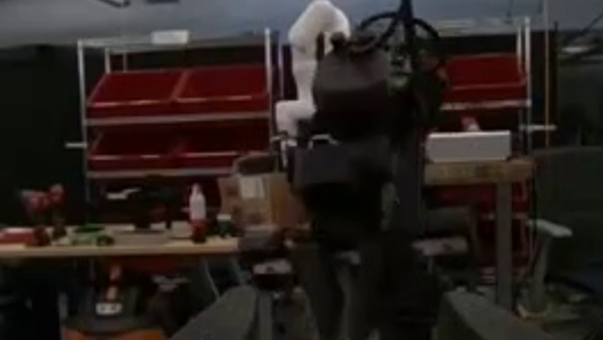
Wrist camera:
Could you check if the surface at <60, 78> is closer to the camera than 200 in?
yes
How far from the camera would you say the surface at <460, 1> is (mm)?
about 4834 mm
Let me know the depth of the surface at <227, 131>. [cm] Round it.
about 359 cm
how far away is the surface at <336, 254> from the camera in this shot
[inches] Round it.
about 21 in
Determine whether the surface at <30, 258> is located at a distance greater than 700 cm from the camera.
no
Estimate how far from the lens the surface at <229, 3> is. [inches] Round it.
about 197 in
